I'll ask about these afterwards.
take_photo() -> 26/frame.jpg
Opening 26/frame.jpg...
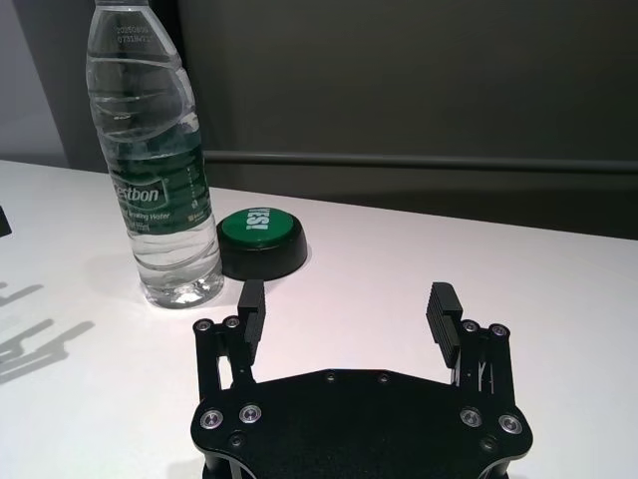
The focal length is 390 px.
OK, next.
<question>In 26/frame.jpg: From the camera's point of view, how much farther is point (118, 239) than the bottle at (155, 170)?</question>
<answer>0.16 m</answer>
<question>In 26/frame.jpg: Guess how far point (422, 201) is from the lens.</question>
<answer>0.99 m</answer>
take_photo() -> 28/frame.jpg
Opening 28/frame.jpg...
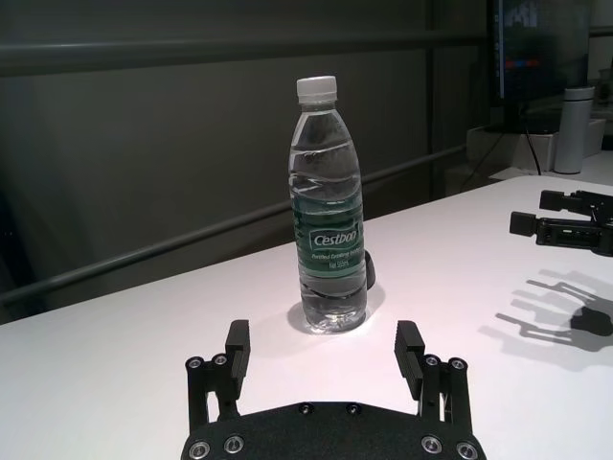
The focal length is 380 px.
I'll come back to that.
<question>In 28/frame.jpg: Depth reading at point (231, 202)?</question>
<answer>1.02 m</answer>
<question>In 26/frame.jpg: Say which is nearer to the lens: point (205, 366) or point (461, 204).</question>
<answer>point (205, 366)</answer>
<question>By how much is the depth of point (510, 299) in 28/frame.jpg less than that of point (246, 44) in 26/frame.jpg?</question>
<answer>0.46 m</answer>
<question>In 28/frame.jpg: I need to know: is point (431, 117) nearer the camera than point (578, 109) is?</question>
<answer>no</answer>
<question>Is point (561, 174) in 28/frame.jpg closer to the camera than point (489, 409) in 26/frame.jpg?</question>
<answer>no</answer>
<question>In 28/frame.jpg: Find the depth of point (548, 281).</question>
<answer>0.41 m</answer>
